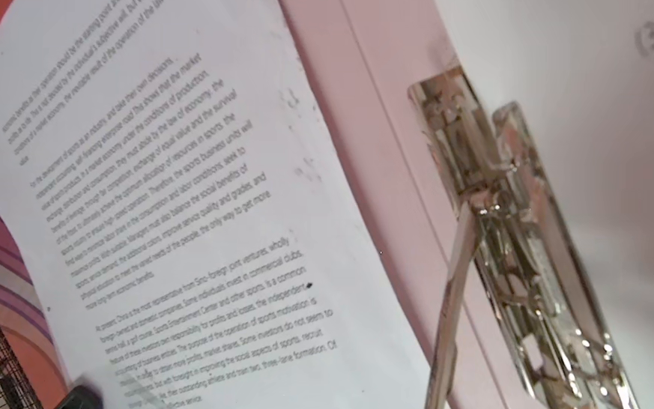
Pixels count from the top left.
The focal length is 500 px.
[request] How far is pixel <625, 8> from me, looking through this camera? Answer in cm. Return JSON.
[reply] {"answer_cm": 6.9}
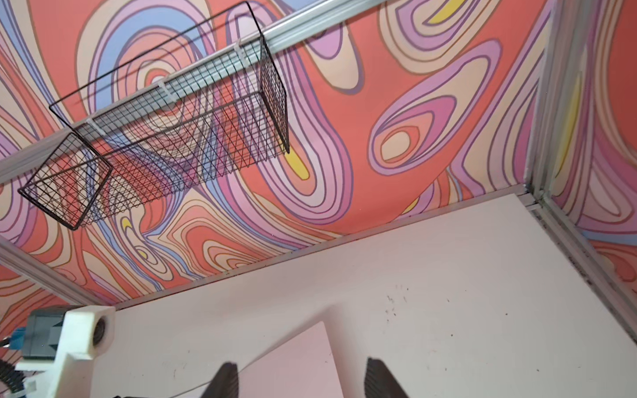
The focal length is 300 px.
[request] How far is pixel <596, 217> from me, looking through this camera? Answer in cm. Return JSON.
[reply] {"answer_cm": 52.8}
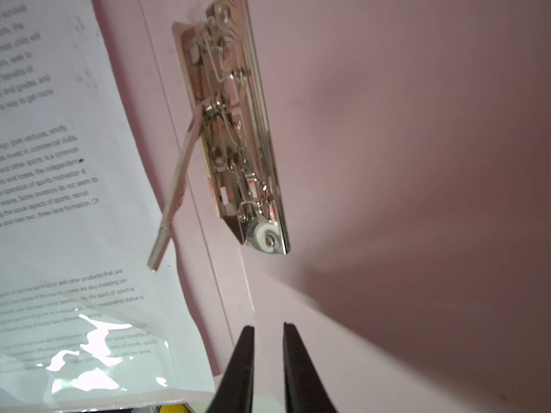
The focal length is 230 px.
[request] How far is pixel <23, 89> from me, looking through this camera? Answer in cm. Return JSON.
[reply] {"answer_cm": 11.2}
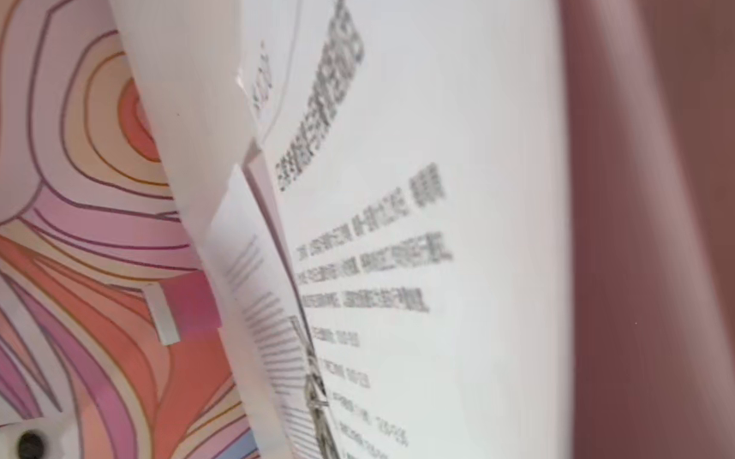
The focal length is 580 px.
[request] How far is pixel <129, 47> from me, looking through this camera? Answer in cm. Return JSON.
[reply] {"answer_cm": 68.2}
